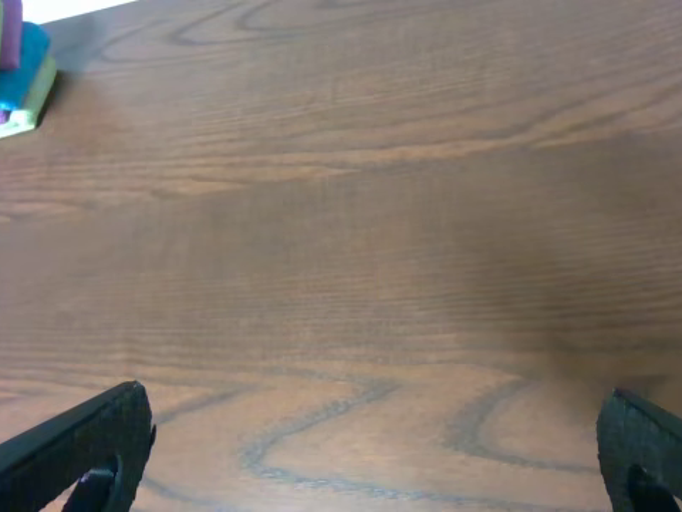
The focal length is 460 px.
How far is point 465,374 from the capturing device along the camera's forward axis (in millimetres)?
289

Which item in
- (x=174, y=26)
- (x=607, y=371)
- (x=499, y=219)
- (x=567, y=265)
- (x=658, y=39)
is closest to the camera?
(x=607, y=371)

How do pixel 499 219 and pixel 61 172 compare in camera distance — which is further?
pixel 61 172

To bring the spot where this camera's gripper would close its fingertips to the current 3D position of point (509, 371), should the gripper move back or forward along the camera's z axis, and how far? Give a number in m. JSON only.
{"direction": "forward", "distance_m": 0.187}

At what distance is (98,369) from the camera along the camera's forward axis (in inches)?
14.81

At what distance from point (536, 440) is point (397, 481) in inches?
3.37

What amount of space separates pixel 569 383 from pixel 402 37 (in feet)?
1.165

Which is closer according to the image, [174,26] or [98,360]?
[98,360]

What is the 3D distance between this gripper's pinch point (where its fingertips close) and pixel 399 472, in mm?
207

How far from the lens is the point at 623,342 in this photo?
0.885 ft

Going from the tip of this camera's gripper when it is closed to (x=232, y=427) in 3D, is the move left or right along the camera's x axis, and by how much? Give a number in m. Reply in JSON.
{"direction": "left", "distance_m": 0.080}

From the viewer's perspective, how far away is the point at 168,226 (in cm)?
42.6

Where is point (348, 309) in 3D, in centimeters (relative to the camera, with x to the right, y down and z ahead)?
(0.6, 3.8, 33.5)

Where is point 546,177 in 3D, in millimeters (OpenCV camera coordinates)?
(155, -59, 336)

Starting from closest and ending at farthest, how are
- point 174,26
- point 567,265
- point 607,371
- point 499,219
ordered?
point 607,371 < point 567,265 < point 499,219 < point 174,26

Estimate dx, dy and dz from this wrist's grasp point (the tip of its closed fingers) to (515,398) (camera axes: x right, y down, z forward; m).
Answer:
(0.100, 0.053, 0.179)

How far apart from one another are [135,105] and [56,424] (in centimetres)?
52.6

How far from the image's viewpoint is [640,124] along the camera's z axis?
333 mm

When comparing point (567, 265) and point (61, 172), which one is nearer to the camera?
point (567, 265)

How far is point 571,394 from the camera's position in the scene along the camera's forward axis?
26.6 centimetres

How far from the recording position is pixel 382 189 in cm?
37.4

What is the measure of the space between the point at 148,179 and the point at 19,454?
435mm

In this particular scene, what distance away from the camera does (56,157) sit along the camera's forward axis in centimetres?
52.5

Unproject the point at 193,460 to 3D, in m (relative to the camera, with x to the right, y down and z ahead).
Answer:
(-0.099, 0.138, 0.318)

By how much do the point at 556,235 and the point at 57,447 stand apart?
313 millimetres

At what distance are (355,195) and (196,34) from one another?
1.103 ft

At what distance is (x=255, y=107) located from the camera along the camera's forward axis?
46.7 cm
